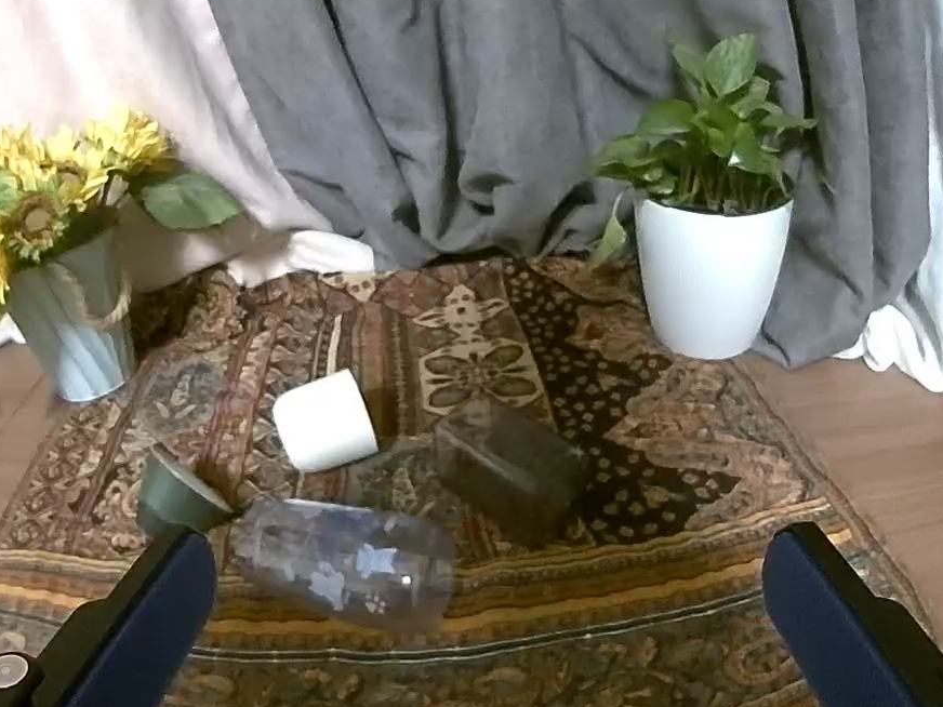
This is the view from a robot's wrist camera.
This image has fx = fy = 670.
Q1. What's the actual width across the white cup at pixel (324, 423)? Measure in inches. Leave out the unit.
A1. 2.7

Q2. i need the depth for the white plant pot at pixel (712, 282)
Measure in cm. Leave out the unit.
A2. 52.9

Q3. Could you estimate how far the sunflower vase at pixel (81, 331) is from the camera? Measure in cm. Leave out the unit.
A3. 54.9

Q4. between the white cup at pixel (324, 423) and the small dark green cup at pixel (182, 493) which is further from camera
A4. white cup

